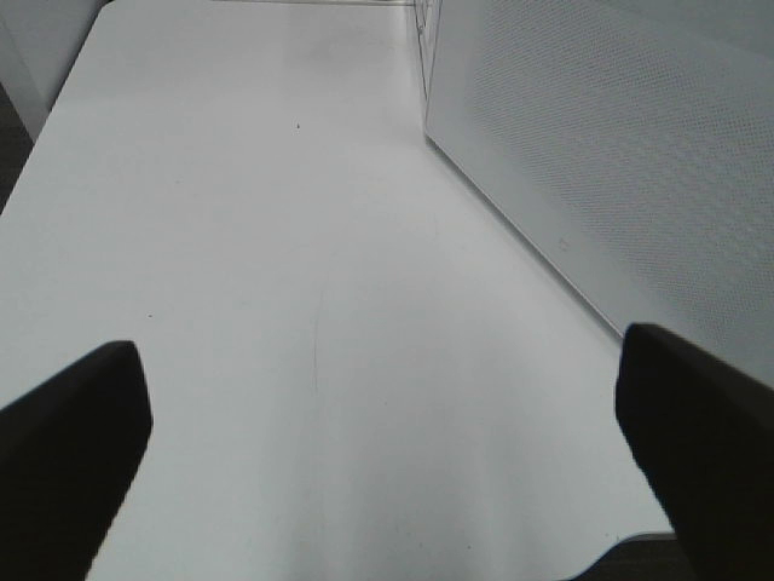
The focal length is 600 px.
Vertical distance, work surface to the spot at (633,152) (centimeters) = 14.4
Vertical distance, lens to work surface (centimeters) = 36.2
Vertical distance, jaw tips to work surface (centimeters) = 24.7
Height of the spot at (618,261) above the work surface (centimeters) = 7.2
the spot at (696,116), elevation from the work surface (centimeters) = 18.4
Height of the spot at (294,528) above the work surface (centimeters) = 0.0
